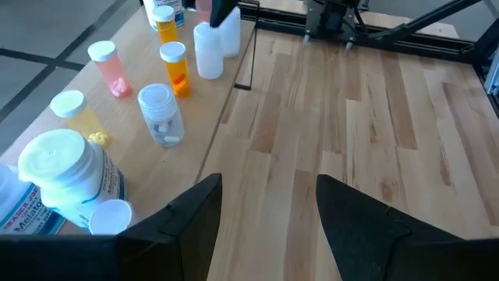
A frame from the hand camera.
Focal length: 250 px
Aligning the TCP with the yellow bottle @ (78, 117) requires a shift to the left.
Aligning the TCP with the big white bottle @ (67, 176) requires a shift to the left.
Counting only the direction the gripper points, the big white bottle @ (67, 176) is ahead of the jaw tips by 4.3 cm.
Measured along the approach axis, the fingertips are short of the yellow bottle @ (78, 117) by 11.9 cm.
